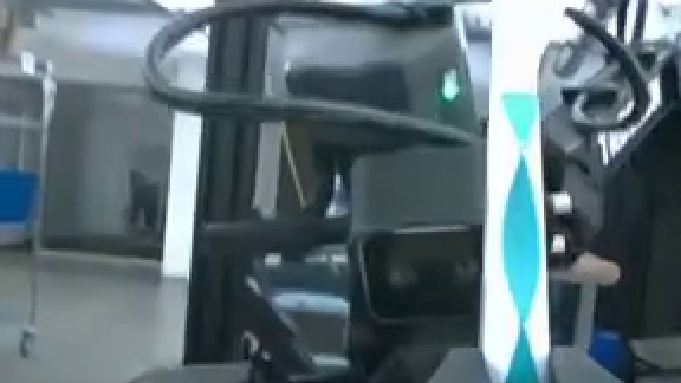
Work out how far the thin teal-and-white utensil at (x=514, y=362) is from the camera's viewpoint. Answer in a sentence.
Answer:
Its depth is about 0.09 m.
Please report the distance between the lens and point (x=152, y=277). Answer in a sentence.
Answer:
It's about 5.35 m away.
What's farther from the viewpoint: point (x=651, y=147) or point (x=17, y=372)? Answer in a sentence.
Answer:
The farther one is point (x=17, y=372).
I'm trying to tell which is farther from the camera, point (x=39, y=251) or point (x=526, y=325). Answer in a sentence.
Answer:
The more distant is point (x=39, y=251).
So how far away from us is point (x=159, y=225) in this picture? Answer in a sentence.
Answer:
It's roughly 5.07 m from the lens.
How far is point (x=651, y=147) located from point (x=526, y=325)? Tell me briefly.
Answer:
Straight line: 0.47 m.
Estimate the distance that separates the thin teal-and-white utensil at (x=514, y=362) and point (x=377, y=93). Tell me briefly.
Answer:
Around 0.17 m, point to point.
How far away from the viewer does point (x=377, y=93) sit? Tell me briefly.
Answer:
Around 0.25 m.
